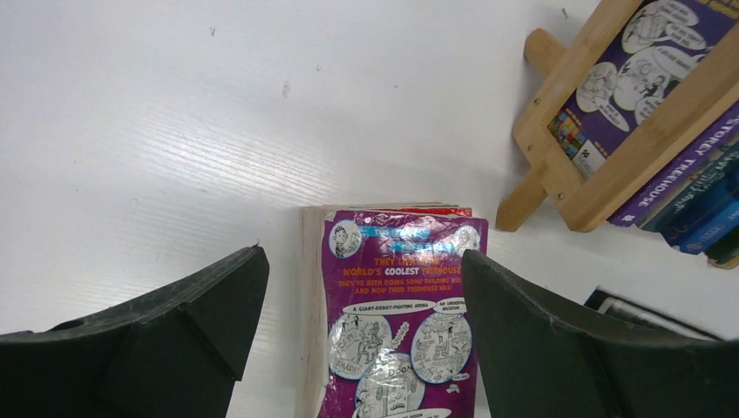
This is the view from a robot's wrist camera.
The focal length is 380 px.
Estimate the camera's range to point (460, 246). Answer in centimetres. 26.2 cm
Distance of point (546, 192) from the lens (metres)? 0.338 m
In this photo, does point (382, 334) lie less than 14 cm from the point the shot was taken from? no
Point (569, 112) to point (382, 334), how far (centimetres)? 26.9 cm
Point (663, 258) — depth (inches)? 18.9 in
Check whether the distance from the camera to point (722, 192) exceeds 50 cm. no
